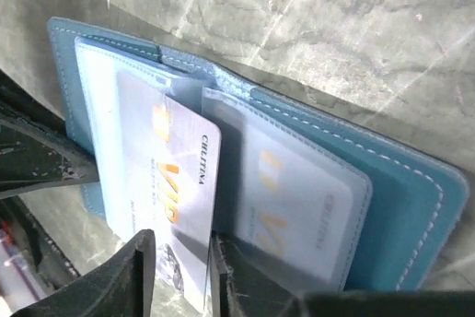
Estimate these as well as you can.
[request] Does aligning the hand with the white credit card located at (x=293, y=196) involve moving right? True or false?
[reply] True.
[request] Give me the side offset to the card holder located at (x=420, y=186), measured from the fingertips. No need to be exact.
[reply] Looks like 55 mm to the right.
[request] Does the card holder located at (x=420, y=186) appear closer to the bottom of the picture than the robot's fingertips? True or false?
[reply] False.
